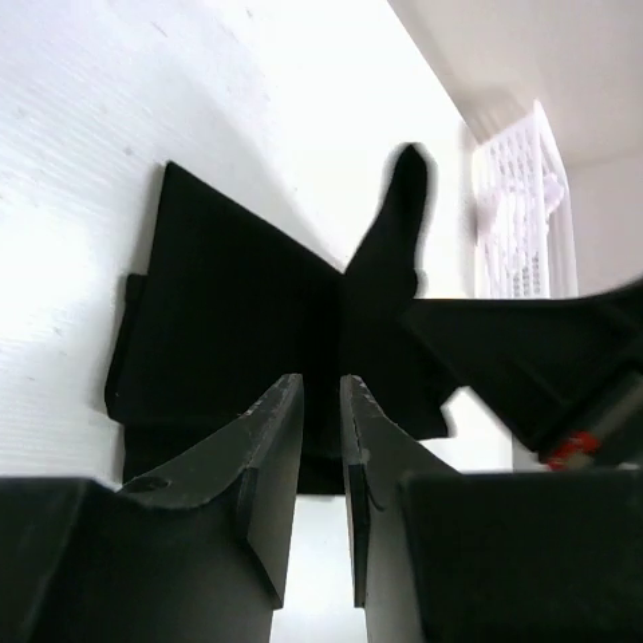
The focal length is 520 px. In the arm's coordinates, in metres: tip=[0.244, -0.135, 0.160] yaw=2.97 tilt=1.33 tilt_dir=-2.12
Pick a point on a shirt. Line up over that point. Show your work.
Shirt: at (227, 308)
Where the gripper would land: (41, 412)
Gap right in the picture ≈ 0.100 m
Gap up in the picture ≈ 0.070 m
Picture right, in the arm's axes = (cos(yaw), sin(yaw)) = (cos(2.97), sin(2.97)) = (-0.985, 0.171)
Picture up, in the arm's axes = (-sin(yaw), cos(yaw)) = (-0.171, -0.985)
Move = gap right * picture right + gap up * picture up = 0.100 * (-0.985, 0.171) + 0.070 * (-0.171, -0.985) = (-0.110, -0.052) m
Target = tip + move = (0.244, -0.135) + (-0.110, -0.052) = (0.134, -0.187) m
Length of the move = sqrt((-0.110)^2 + (-0.052)^2) = 0.122 m
Lined up before moving (within 0.02 m)? 0.122 >= 0.02, so no
